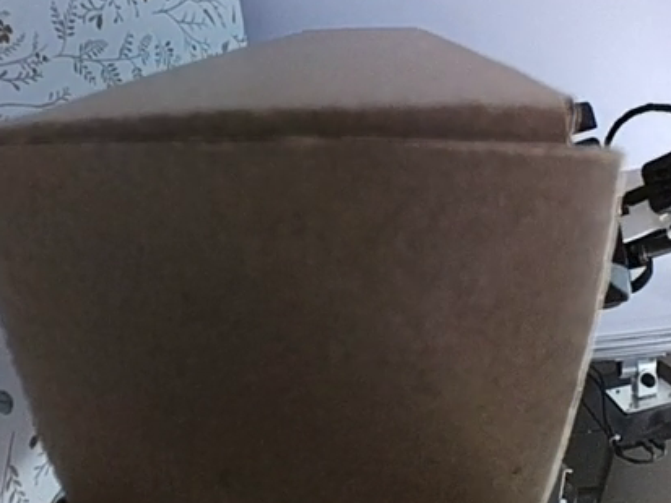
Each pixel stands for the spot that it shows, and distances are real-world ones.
straight-line distance pixel [631, 232] to pixel [28, 36]: 42 cm
pixel [28, 36] camera distance: 25 cm
pixel [631, 232] depth (from camera): 38 cm
